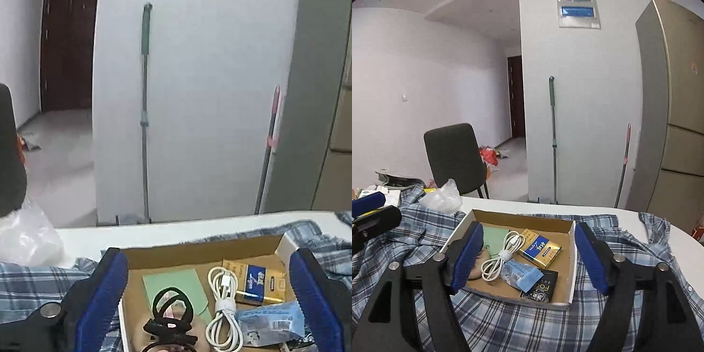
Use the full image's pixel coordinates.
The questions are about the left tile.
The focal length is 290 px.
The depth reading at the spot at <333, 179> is 41.4 inches.
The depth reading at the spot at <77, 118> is 142.7 inches.
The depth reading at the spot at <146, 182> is 58.9 inches.
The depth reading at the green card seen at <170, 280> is 13.9 inches.
